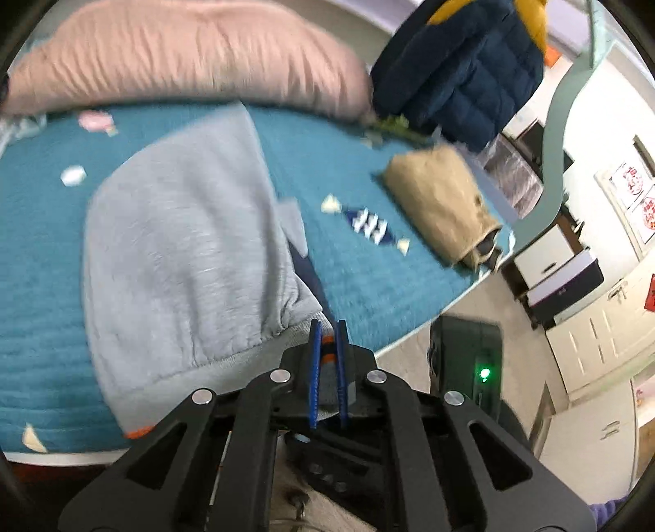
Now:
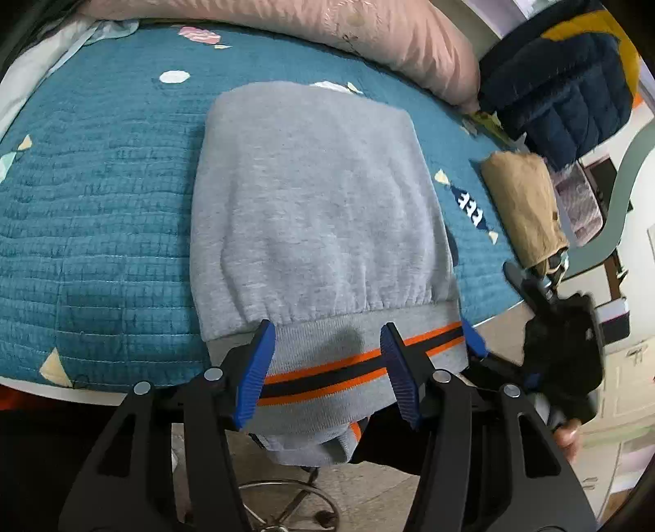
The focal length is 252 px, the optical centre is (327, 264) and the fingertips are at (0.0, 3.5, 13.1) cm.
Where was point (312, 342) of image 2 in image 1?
[153, 404]
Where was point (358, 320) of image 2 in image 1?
[188, 377]
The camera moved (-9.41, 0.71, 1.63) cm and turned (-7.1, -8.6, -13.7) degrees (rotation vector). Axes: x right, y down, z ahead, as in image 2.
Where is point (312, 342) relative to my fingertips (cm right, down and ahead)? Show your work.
In image 1: (153, 404)
Lens distortion: too large to triangulate
Depth ≈ 13.1 cm
Right of the camera = (x - centre x) * depth / focal length = (312 - 327) * 13.1 / 252 = -0.8 cm
Down from the camera = (y - centre y) * depth / focal length = (342 - 264) * 13.1 / 252 = 4.1 cm
Offset = (right, down, depth) - fingertips = (-0.8, 4.1, 13.1) - (0.0, 3.5, 13.1) = (-0.8, 0.6, 0.0) cm
Between the fingers? yes
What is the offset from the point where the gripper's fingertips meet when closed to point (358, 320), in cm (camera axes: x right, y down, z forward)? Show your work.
In image 1: (188, 377)
Lens distortion: too large to triangulate
Depth ≈ 14.1 cm
Right of the camera = (x - centre x) * depth / focal length = (358 - 327) * 14.1 / 252 = 1.7 cm
Down from the camera = (y - centre y) * depth / focal length = (320 - 264) * 14.1 / 252 = 3.1 cm
Offset = (right, down, depth) - fingertips = (1.7, 3.1, 14.1) - (0.0, 3.5, 13.1) = (1.7, -0.4, 1.0) cm
Between the fingers? maybe
